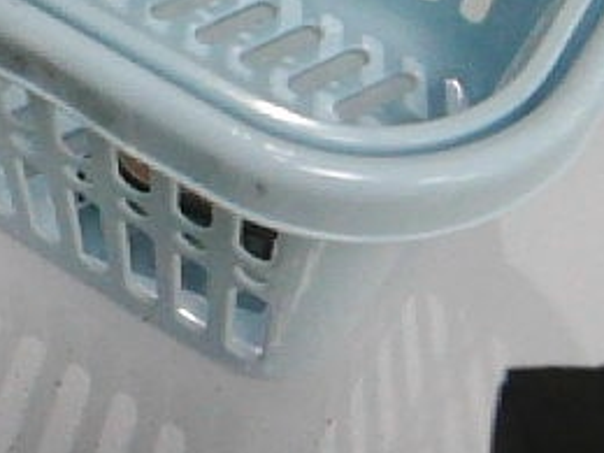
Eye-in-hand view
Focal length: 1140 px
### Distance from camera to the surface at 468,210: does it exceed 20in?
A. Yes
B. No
B

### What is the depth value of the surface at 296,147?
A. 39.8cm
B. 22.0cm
B

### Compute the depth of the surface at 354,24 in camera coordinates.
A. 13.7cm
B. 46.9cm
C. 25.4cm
B

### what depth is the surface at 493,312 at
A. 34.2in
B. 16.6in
B

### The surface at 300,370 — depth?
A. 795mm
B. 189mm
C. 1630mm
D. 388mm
D

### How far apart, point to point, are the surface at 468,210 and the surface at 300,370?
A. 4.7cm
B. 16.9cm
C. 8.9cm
B

